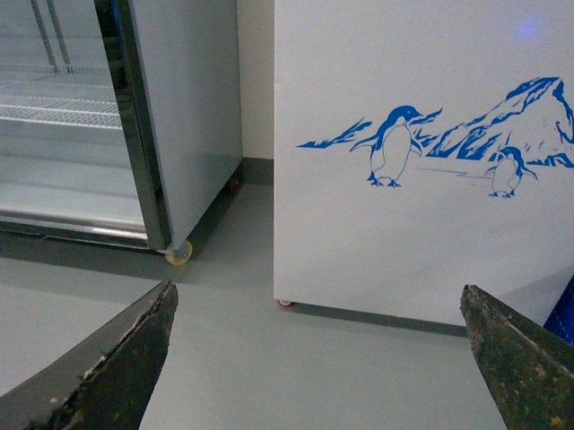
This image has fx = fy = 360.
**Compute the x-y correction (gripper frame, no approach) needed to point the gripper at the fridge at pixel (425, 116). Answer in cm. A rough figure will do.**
In the gripper frame, pointing the fingers straight at the fridge at pixel (425, 116) calls for a shift of 18 cm to the right and 5 cm down.

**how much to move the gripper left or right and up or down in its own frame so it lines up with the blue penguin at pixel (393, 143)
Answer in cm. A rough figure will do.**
Shift 14 cm to the right and 9 cm down.

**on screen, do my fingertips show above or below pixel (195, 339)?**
The fingertips appear above pixel (195, 339) in the 2D image.

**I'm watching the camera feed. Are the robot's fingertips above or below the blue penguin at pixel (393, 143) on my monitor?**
The robot's fingertips appear below the blue penguin at pixel (393, 143) in the picture.

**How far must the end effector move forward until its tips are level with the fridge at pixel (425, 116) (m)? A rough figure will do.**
Looks like 0.41 m.

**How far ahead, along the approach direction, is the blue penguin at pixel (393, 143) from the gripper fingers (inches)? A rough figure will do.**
It's 16 in.

